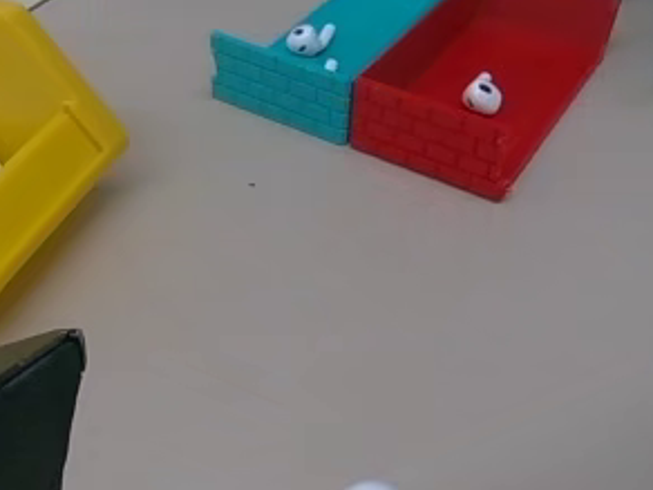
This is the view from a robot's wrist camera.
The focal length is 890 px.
(1) Point [307, 48]: more than 68 cm from the lens or not? True or false?
Solution: false
(2) How far back from the lens is point [455, 39]? Round it.
Solution: From the viewpoint of this photo, point [455, 39] is 46 cm away.
(3) Distance from camera to point [569, 108] minus distance to point [399, 211]: what is it? Round it.
Solution: The distance from the camera to point [569, 108] minus the distance to point [399, 211] comes out to 7 cm.
(4) Is point [249, 213] or is point [540, 455] the farther one from the camera?
Solution: Of point [249, 213] and point [540, 455], the one with the larger depth is point [249, 213].
(5) Give me the range from the camera to point [148, 173]. Round it.
Solution: In this image, the depth of point [148, 173] is roughly 37 cm.
(6) how far point [399, 211] from point [307, 48]
Round it.
Solution: The distance of point [399, 211] from point [307, 48] is about 12 cm.
